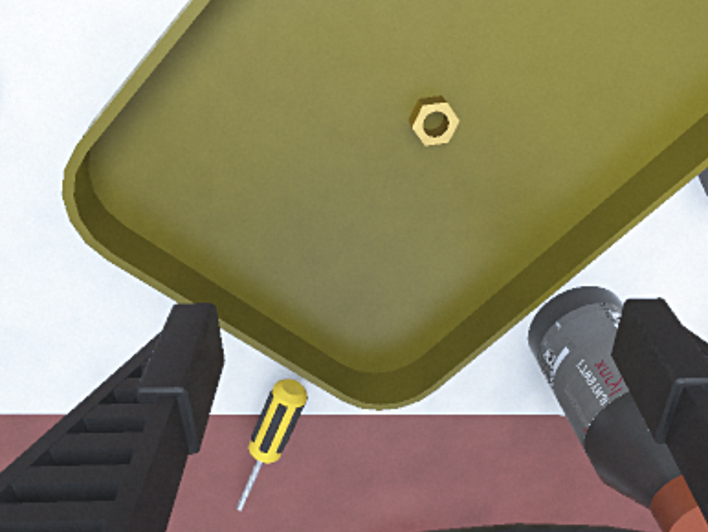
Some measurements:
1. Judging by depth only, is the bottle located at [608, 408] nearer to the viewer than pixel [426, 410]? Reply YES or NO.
YES
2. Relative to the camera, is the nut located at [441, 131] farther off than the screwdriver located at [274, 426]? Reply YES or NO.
NO
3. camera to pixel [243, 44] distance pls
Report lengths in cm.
Around 22.8 cm
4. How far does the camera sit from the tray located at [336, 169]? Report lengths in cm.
Around 25.7 cm
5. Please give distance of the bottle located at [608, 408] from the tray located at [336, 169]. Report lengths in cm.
Around 14.6 cm
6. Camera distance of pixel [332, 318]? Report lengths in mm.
Around 296 mm
